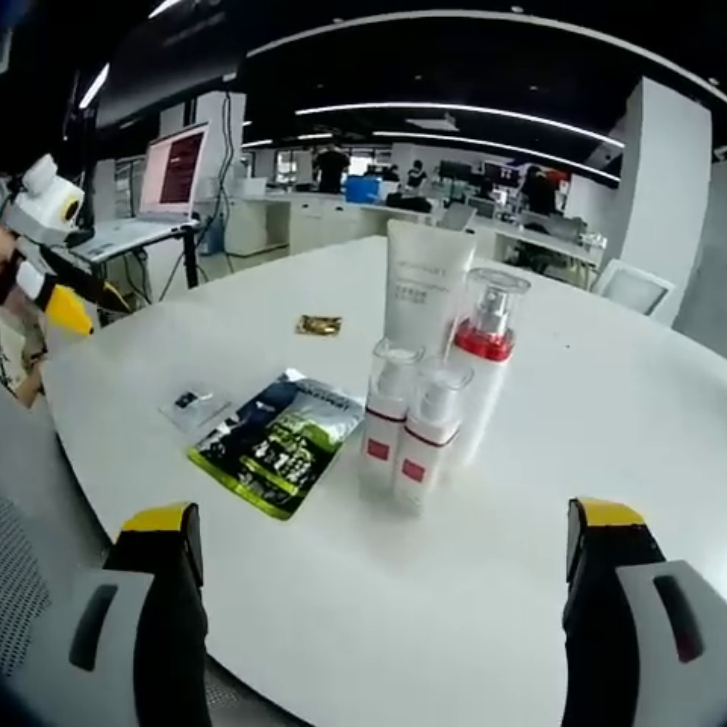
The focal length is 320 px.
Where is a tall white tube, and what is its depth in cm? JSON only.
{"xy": [427, 287], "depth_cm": 20.5}
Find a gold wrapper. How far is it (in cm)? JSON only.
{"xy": [318, 324], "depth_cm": 47.8}
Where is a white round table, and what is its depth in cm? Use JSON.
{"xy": [630, 455], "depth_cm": 28.5}
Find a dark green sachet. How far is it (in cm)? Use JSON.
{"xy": [277, 439], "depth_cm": 26.9}
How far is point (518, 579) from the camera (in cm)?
17.6
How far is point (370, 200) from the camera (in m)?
2.651
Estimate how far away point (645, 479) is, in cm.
25.1
